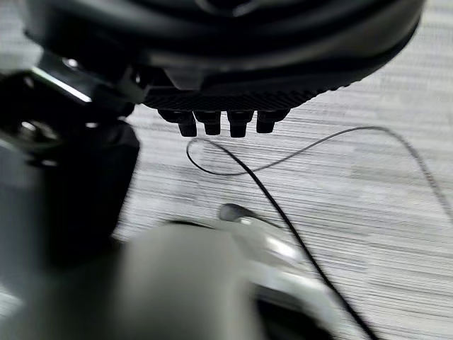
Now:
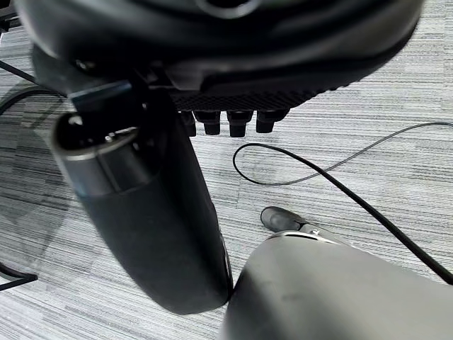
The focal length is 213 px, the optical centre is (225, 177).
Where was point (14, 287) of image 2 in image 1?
out of view
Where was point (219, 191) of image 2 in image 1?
[178, 188]
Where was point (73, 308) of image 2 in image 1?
hidden
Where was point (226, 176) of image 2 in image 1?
[186, 174]
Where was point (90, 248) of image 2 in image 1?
hidden
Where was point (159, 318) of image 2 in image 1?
hidden
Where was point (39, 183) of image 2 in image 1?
out of view
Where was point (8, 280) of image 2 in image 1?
out of view
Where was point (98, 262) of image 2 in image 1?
hidden
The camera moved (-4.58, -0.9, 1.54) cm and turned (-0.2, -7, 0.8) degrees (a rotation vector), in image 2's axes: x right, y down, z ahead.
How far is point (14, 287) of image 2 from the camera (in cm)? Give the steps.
Match in image 1: out of view, so can't triangulate
Depth by eye: about 83.4 cm
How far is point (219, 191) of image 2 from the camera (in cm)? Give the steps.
Match in image 1: (178, 188)
Lens distortion: small
With the camera's turn undone = (178, 188) rotated by (0.2, 7, -0.8) degrees = (205, 188)
Parallax in x = 205 - 219 = -14 px
Pixels from centre = 205 - 225 = -20 px
Depth = (focal length * move right - pixels from centre * move ahead) / parallax = (213 * (-4.58) - (-20) * 1.54) / (-14) = (-975.54 - (-30.8)) / (-14) = -944.74 / (-14) = 67.5 cm
